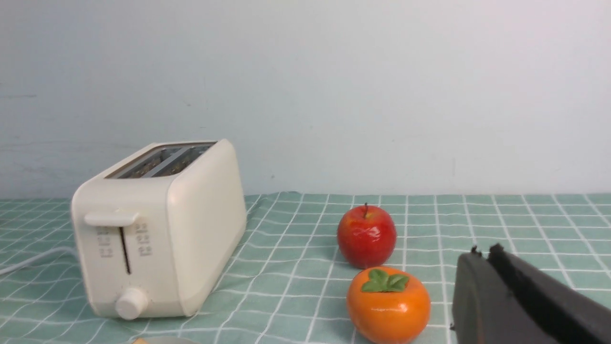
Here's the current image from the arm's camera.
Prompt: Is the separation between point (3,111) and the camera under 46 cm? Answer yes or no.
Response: No.

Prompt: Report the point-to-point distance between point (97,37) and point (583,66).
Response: About 83.3 cm.

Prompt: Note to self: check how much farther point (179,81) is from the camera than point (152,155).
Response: About 22.2 cm.

